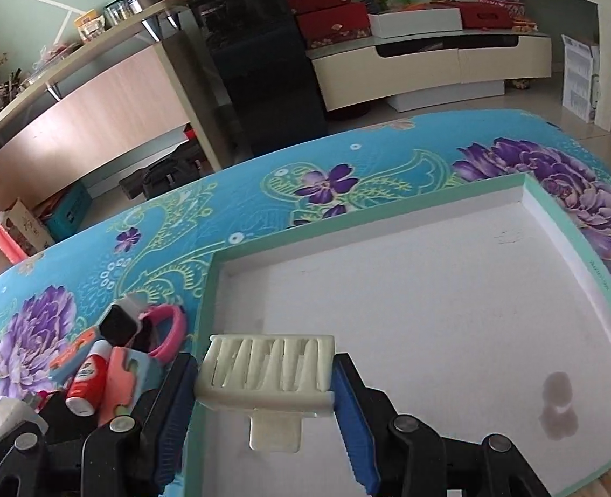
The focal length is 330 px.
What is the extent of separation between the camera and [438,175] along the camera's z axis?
0.305m

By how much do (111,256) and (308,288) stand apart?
256mm

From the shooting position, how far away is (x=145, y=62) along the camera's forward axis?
3.496 feet

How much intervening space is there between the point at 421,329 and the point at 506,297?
2.75 inches

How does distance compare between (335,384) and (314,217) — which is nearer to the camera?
(335,384)

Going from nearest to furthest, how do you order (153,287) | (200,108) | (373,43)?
(153,287)
(200,108)
(373,43)

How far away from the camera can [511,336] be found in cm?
18.2

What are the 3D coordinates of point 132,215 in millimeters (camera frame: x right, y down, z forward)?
(-230, -48, 399)

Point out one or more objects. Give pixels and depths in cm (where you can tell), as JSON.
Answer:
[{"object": "cream slotted plastic holder", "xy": [270, 367], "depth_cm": 10.5}, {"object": "shallow teal-rimmed white tray", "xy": [596, 273]}]

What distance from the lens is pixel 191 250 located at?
0.321m

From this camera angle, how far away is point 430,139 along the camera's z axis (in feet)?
1.140

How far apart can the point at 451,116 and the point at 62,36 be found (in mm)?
1650

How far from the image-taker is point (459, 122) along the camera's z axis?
1.195 feet

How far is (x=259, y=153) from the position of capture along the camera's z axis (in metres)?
1.282

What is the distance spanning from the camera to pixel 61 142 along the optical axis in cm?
116.9

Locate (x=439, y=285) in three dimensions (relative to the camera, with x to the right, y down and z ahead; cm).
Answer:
(9.8, 2.5, 22.5)

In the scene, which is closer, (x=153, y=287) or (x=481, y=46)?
(x=153, y=287)

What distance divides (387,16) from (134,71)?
1.033m
